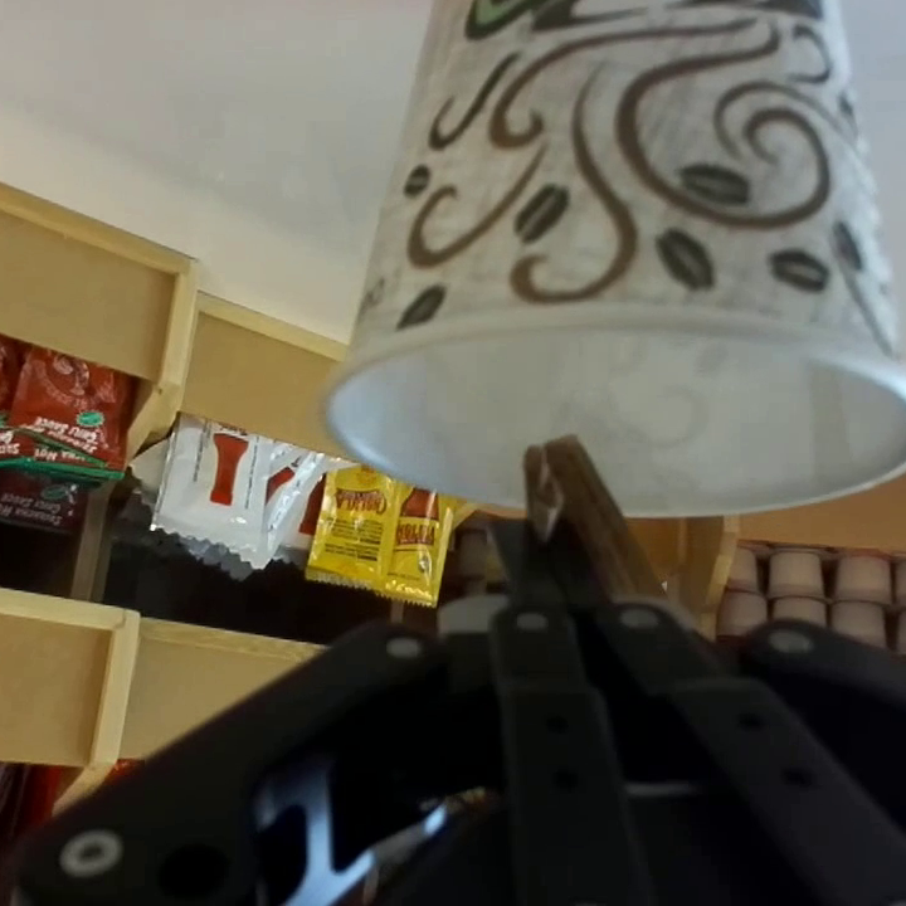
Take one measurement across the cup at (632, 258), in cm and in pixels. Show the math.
True size ≈ 6.7 cm
Endpoints: (370, 258), (886, 258)
Size in pixels = 886 - 370 = 516 px
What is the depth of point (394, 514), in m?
0.41
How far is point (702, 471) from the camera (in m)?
0.17
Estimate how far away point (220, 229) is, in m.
0.32
